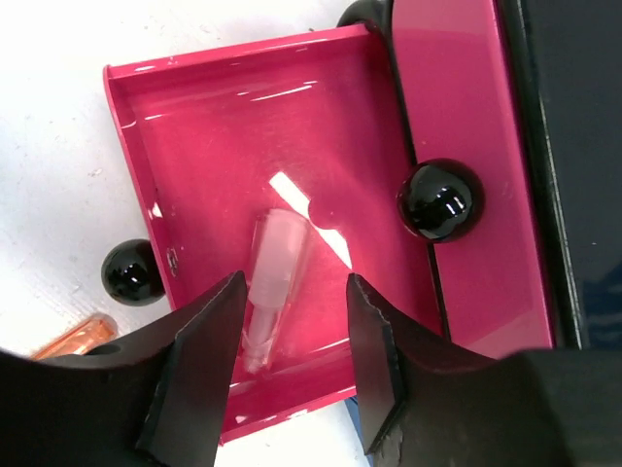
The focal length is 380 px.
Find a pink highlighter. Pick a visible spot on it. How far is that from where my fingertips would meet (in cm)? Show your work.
Where the fingertips would meet: pixel (295, 281), depth ≈ 14.9 cm
Pink highlighter: pixel (284, 235), depth ≈ 19.3 cm
Ahead = object depth - fingertip depth = 19.3 - 14.9 = 4.4 cm
Right of the fingertips ≈ -0.7 cm
Down from the fingertips ≈ -1.8 cm
Distance = sqrt(ahead^2 + right^2 + down^2) = sqrt(4.4^2 + (-0.7)^2 + (-1.8)^2) = 4.8 cm
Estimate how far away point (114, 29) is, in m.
0.232
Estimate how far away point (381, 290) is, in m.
0.215
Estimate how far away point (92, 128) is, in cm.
22.9
